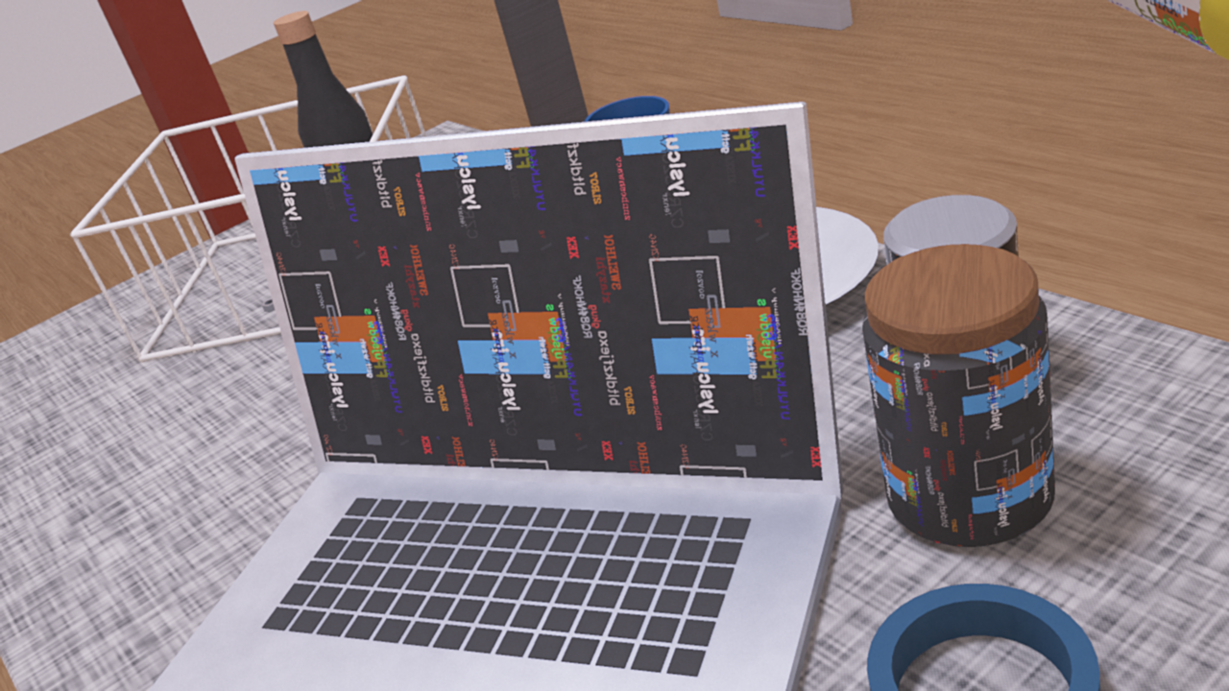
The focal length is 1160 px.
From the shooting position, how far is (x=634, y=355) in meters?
0.655

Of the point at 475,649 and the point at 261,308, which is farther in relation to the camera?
the point at 261,308

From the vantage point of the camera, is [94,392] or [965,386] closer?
[965,386]

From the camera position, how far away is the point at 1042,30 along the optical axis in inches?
118.85

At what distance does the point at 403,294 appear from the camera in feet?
2.294

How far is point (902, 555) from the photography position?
608mm

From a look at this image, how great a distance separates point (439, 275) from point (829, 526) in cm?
26.7

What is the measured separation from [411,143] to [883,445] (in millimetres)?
311

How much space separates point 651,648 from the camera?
1.896 feet

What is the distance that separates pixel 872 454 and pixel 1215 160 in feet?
6.337

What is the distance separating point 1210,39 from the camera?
34.8 centimetres

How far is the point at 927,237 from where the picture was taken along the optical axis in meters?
0.657

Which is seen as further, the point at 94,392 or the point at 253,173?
the point at 94,392

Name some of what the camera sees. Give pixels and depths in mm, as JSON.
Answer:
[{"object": "laptop", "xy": [544, 413], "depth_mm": 693}]

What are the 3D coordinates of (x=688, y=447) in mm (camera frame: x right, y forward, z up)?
(43, 665, -59)

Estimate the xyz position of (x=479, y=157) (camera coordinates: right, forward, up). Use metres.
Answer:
(-0.075, 0.645, 0.105)

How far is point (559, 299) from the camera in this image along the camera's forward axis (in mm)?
660

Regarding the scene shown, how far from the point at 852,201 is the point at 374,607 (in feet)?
6.527
